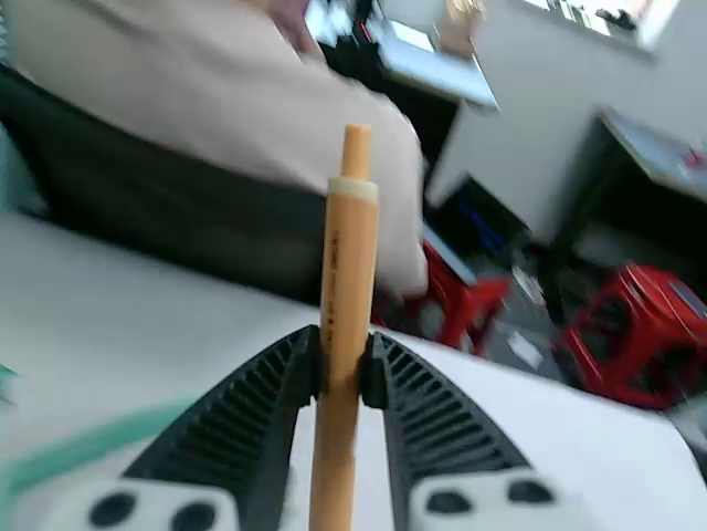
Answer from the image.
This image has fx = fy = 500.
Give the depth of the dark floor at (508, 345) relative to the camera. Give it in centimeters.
approximately 186.5 cm
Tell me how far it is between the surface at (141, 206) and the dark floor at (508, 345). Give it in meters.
approximately 1.618 m
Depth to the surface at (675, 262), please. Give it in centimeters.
approximately 229.6 cm
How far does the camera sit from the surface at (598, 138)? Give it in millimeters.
approximately 2280 mm
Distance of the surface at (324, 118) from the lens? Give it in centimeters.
approximately 50.6 cm
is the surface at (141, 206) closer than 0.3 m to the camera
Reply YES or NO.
NO
